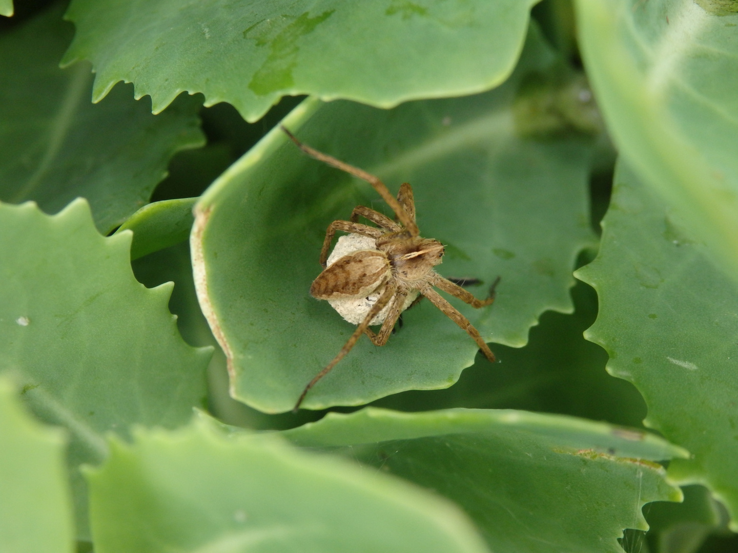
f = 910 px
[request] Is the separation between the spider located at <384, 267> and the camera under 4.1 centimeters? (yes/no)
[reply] no
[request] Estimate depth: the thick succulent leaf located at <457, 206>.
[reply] 8.6 centimeters
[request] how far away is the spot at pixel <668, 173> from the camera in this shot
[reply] 5.3 centimeters
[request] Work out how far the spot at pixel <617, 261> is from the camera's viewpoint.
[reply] 7.5 centimeters
